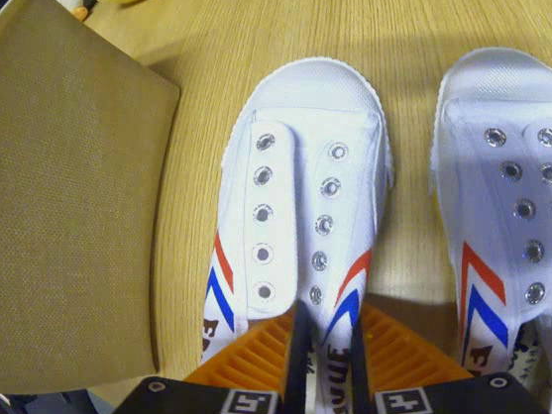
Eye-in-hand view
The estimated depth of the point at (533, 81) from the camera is 102 mm.
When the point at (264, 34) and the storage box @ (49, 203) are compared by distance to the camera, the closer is the storage box @ (49, 203).
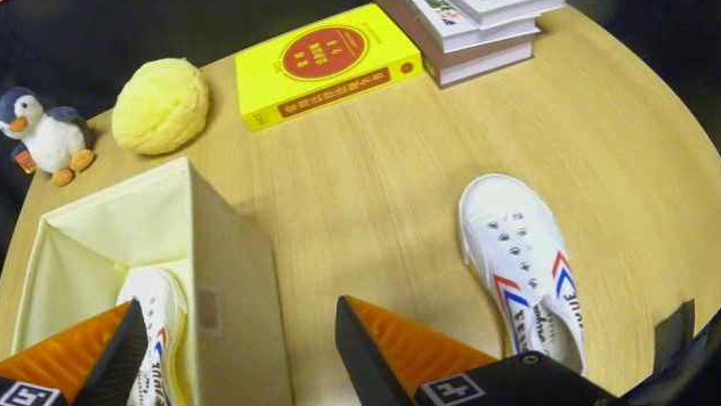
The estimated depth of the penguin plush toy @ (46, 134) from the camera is 472 mm.
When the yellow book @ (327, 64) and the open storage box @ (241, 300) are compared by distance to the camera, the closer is the open storage box.
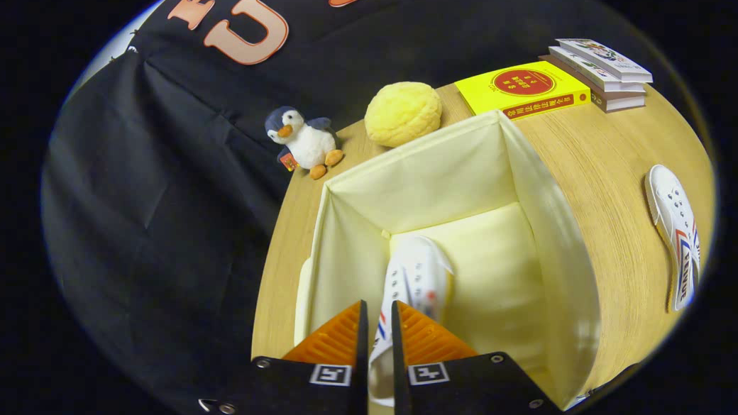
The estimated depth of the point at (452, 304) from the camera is 240 mm.
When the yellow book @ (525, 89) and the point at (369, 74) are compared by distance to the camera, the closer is the yellow book @ (525, 89).
